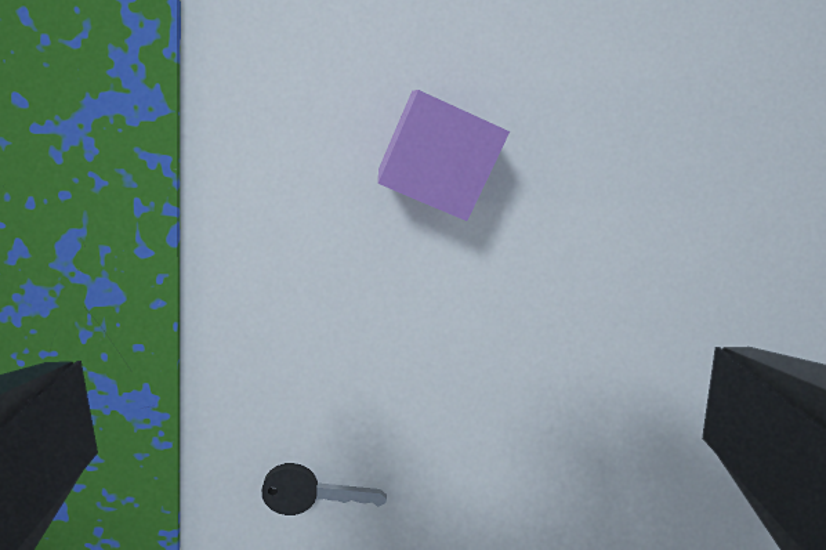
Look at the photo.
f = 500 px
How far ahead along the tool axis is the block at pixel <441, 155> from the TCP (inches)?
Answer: 3.0in
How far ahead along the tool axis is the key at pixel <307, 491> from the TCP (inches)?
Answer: 4.0in
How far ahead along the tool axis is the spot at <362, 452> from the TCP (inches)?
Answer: 4.1in
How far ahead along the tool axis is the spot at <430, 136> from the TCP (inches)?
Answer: 3.0in
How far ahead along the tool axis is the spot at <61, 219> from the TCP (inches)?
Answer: 3.9in
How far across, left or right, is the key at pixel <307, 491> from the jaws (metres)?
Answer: left by 0.037m
